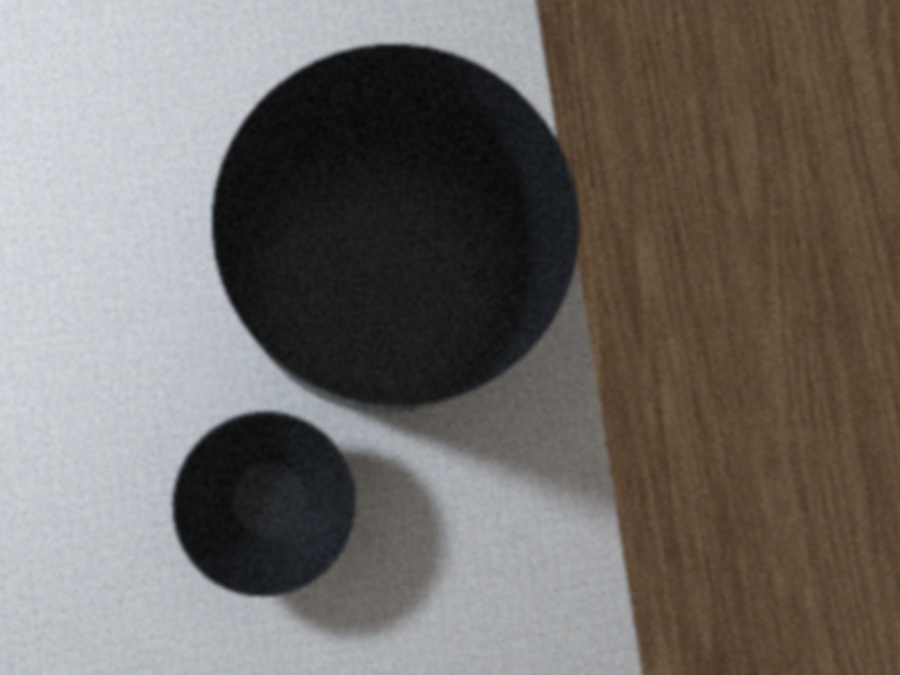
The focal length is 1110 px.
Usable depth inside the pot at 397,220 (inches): 7
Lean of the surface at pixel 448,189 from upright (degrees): 90
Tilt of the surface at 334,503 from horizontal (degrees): 55
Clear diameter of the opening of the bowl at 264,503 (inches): 5
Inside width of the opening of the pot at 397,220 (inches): 10
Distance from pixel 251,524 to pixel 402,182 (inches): 12
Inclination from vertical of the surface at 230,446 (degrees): 36
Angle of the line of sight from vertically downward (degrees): 8
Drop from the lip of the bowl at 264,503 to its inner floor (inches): 2
